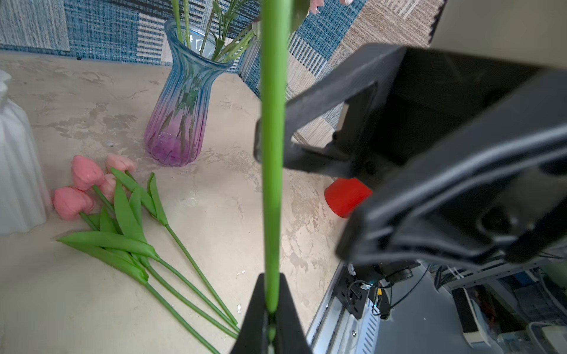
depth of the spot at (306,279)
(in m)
0.405 meters
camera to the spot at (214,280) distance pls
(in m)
0.315 meters
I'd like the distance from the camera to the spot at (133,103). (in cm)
45.4 centimeters
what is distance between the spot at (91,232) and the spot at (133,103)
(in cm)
31.6 centimeters
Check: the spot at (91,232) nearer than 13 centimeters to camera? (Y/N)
N
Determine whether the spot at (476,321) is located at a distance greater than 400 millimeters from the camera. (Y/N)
Y
